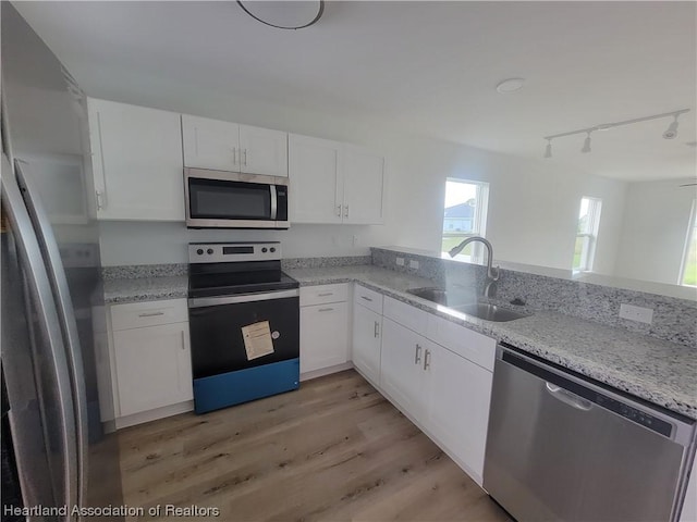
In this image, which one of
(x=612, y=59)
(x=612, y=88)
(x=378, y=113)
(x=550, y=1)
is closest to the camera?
(x=550, y=1)

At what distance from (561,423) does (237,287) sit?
1.86 meters

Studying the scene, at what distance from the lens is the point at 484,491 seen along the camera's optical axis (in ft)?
4.98

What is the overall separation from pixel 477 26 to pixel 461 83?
652 mm

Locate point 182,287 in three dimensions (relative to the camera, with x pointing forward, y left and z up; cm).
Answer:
(197, 113, -18)

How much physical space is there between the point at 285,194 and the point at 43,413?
1918 mm

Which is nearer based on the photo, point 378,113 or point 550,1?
point 550,1

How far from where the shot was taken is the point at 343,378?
2.52 m

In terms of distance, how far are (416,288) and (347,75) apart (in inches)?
63.0

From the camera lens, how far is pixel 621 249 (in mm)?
6402

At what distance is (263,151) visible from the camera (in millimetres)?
2258

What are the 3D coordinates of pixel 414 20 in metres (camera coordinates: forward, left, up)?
(1.44, -0.33, 1.20)

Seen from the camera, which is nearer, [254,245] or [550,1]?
[550,1]

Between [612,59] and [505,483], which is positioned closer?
[505,483]

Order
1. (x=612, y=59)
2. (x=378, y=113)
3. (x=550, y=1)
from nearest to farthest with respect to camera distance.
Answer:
1. (x=550, y=1)
2. (x=612, y=59)
3. (x=378, y=113)

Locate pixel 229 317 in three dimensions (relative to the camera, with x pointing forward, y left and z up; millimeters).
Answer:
(1972, 813, -382)

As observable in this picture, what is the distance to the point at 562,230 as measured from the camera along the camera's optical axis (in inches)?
203

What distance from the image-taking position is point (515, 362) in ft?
4.14

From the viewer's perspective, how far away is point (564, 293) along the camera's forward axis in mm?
1584

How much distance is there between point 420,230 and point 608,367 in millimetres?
2760

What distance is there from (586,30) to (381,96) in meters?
1.31

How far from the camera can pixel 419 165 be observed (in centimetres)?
353

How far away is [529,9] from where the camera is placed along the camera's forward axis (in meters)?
1.35
